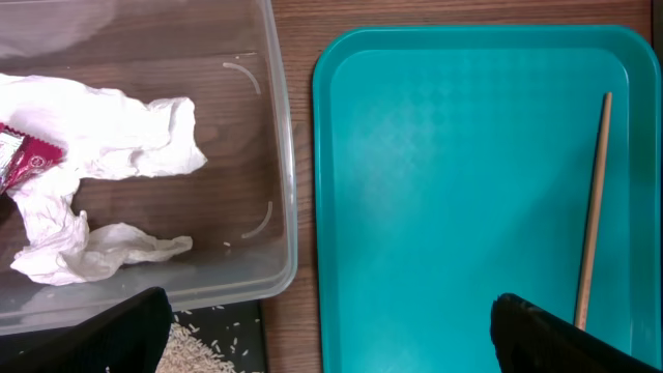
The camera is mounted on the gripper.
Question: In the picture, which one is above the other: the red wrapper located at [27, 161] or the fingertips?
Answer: The red wrapper located at [27, 161] appears above the fingertips in the picture.

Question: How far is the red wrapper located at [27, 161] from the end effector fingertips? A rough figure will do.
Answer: My estimate: 252 mm.

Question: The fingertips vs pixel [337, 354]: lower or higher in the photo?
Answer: The fingertips are higher in the photo.

